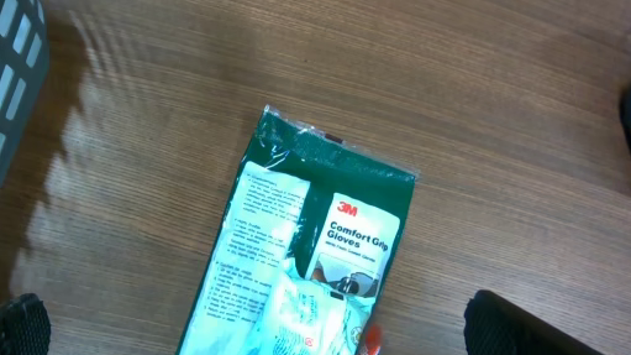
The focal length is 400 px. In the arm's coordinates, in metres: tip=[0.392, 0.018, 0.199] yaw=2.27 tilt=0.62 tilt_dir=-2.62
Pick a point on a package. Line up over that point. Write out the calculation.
Package: at (315, 212)
Where the gripper would land: (222, 260)
Error right in the picture ≈ 0.069 m
Error up in the picture ≈ 0.036 m
Picture right, in the arm's axes = (cos(yaw), sin(yaw)) = (cos(2.27), sin(2.27)) = (-0.644, 0.765)
Picture up, in the arm's axes = (-sin(yaw), cos(yaw)) = (-0.765, -0.644)
Move = error right × picture right + error up × picture up = 0.069 × (-0.644, 0.765) + 0.036 × (-0.765, -0.644) = (-0.072, 0.030) m
Target = tip + move = (0.392, 0.018) + (-0.072, 0.030) = (0.320, 0.048) m
Length of the move = √((-0.072)² + 0.030²) = 0.078 m
Lined up to begin with (within 0.02 m)? 0.078 ≥ 0.02, so no
